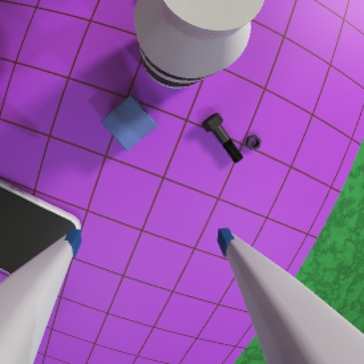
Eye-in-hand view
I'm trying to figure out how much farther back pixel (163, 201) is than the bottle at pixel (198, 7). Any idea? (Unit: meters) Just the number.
0.148

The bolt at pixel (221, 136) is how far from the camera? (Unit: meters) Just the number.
0.199

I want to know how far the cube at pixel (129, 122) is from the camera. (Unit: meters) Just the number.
0.176

